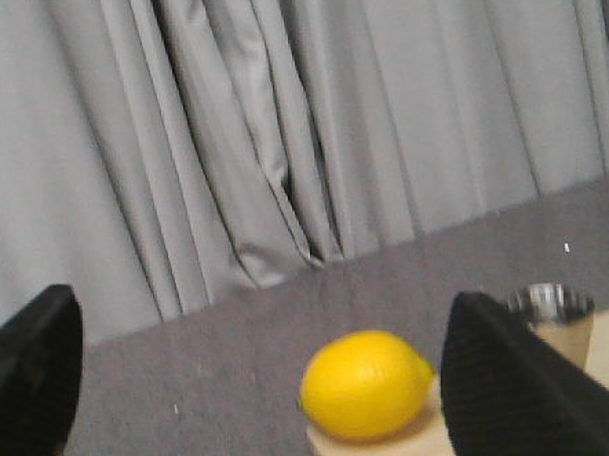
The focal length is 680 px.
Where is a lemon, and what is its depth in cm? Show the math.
Pixel: (365, 386)
Edge pixels: (322, 428), (407, 343)
Size in pixels = √((407 − 322)² + (428 − 343)²) = 120 px
Real size ≈ 7.9 cm
Depth = focal length × real size ÷ size in pixels = 680 × 7.9 ÷ 120 = 44.8 cm
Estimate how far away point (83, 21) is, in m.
0.730
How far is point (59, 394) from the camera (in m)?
0.092
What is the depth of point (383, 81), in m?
0.882
